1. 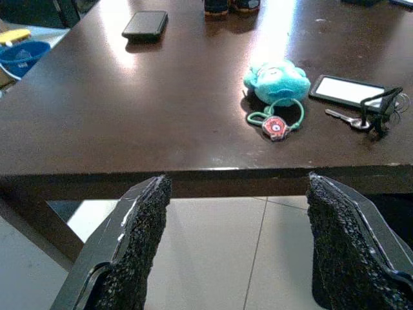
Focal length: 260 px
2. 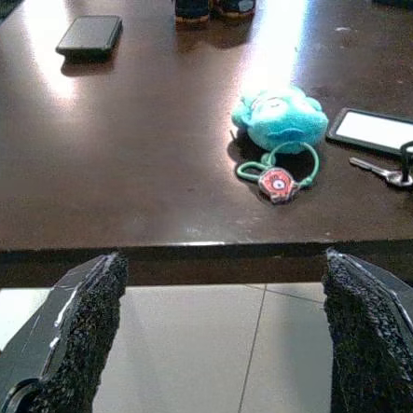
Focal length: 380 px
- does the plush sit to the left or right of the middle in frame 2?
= right
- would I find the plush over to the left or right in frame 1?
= right
